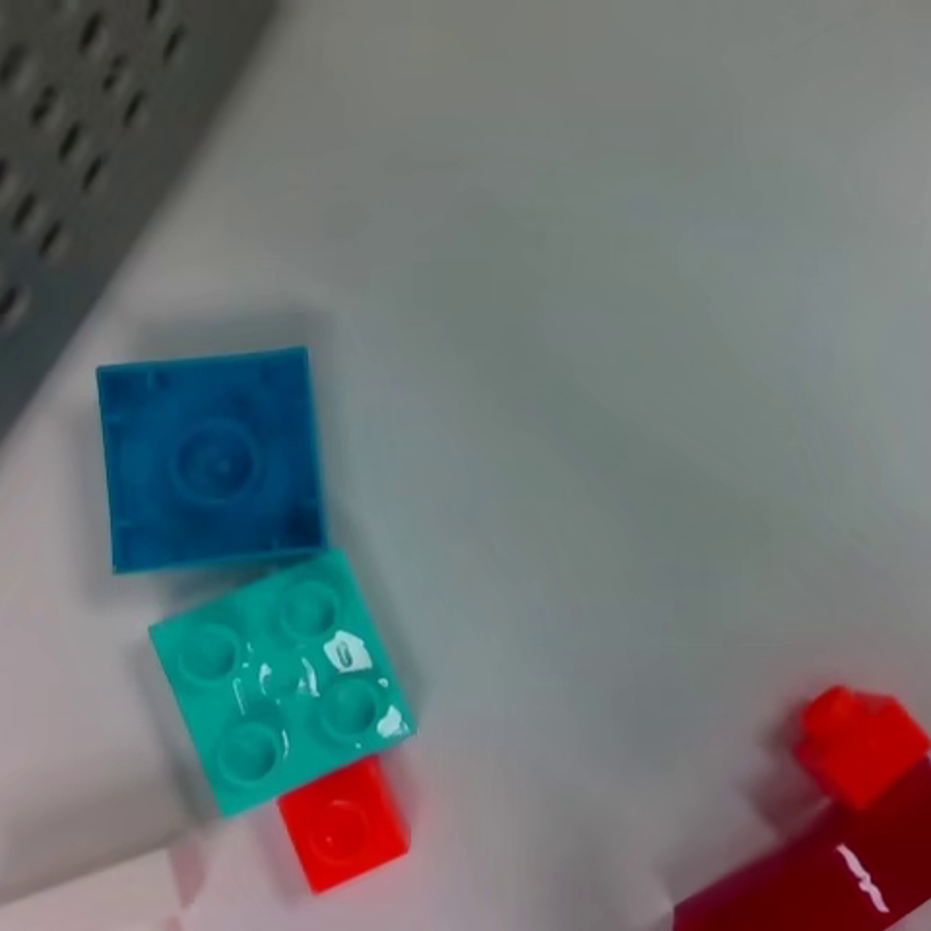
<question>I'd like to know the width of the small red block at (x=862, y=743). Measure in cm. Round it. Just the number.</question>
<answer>2</answer>
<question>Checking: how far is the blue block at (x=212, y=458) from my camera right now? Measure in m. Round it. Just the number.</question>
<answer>0.18</answer>
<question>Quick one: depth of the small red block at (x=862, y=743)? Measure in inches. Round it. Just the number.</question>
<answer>7</answer>
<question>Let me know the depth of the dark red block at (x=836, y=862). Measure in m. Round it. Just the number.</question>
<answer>0.18</answer>
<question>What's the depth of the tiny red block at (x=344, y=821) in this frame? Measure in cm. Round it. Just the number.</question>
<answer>18</answer>
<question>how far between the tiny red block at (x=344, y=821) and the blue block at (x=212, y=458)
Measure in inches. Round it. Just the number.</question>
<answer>2</answer>
